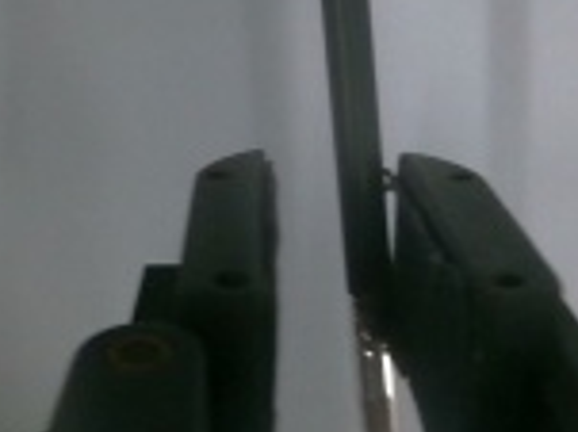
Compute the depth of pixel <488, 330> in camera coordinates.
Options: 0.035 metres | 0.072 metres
0.072 metres
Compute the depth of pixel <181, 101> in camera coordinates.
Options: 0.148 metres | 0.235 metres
0.148 metres
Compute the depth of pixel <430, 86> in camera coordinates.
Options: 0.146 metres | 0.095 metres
0.146 metres
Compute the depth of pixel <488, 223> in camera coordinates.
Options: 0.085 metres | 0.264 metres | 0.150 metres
0.085 metres
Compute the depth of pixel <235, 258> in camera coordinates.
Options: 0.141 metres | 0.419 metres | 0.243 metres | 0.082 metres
0.082 metres
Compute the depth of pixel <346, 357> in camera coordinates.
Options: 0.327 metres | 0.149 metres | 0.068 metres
0.149 metres
